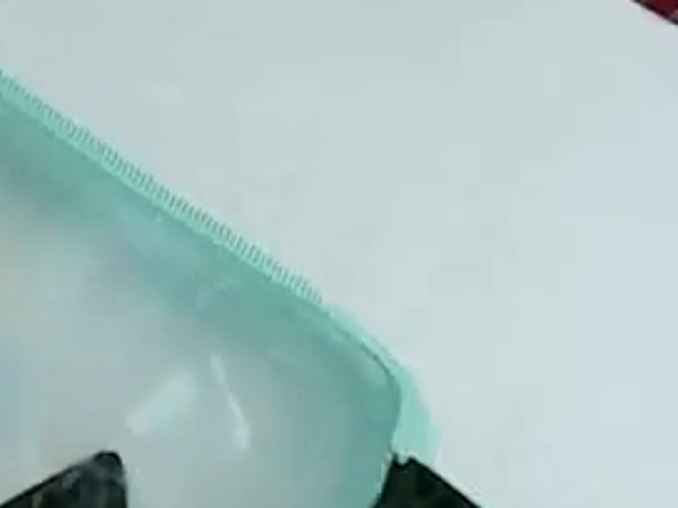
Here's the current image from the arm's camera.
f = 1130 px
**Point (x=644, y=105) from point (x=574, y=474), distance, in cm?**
about 18.7 centimeters

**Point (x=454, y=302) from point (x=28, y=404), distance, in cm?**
about 14.0 centimeters

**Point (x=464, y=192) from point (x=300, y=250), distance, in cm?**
about 7.5 centimeters

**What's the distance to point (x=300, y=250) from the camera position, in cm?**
about 30.2 centimeters

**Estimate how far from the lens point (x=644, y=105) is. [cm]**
about 44.8 centimeters

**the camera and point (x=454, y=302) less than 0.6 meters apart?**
yes

